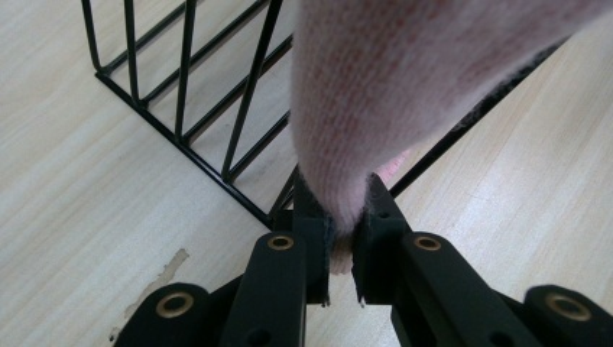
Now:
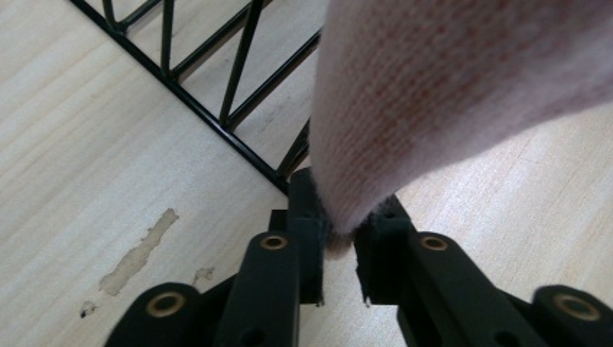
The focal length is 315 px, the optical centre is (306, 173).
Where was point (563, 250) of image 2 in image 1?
[513, 275]
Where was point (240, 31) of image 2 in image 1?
[239, 98]
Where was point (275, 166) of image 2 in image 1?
[267, 211]
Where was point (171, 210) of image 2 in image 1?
[183, 249]
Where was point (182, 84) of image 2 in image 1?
[191, 146]
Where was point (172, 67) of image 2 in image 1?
[184, 132]
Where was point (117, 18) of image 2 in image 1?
[141, 95]
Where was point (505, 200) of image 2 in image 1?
[461, 233]
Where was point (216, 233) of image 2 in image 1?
[219, 268]
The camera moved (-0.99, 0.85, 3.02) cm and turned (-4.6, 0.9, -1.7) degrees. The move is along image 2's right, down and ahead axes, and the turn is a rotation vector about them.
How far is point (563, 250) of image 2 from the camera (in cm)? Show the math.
Same point in image 1: (513, 275)
Lens distortion: small
With the camera's turn undone = (513, 275) rotated by (4.6, -0.9, 1.7) degrees = (499, 253)
Parallax in x = 499 - 563 = -64 px
Pixels from centre = 499 - 306 = 193 px
Depth = (focal length * move right - pixels from centre * move ahead) / parallax = (315 * (-0.99) - 193 * 3.02) / (-64) = (-311.85 - 582.86) / (-64) = -894.71 / (-64) = 14.0 cm
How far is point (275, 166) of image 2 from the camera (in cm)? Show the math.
Same point in image 1: (267, 211)
Lens distortion: small
With the camera's turn undone = (267, 211) rotated by (4.6, -0.9, 1.7) degrees = (261, 184)
Parallax in y = 184 - 166 = 18 px
Pixels from centre = 184 - 173 = 11 px
Depth = (focal length * move down - pixels from centre * move ahead) / parallax = (315 * 0.85 - 11 * 3.02) / 18 = (267.75 - 33.22) / 18 = 234.53 / 18 = 13.0 cm
